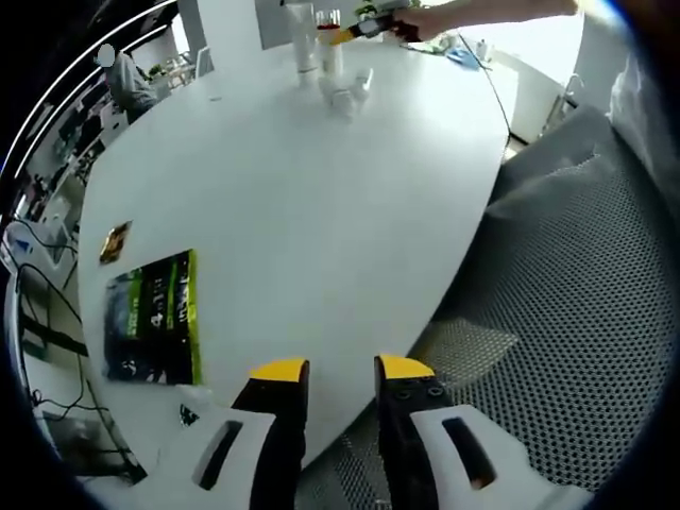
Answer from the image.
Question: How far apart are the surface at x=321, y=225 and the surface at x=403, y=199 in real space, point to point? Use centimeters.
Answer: around 7.6 cm

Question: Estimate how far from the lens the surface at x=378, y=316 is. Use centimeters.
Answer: around 14.4 cm

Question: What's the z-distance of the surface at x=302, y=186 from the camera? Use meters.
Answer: around 0.201 m

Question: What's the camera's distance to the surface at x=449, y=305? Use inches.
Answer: around 6.0 in

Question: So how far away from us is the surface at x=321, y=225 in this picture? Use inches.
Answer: around 7.1 in

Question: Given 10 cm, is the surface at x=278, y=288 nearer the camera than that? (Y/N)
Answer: N

